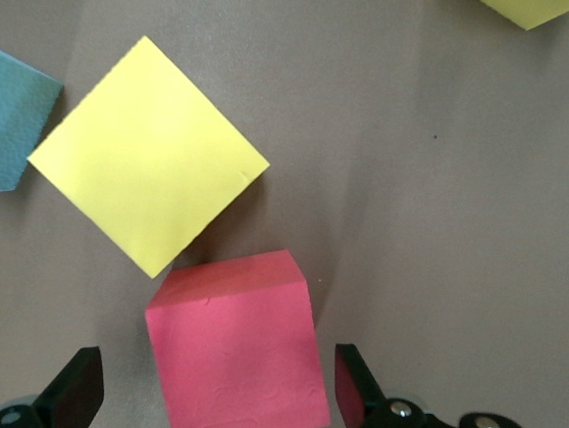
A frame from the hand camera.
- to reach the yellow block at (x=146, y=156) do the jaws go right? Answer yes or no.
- no
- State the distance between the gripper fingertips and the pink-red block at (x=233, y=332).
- about 2.2 cm
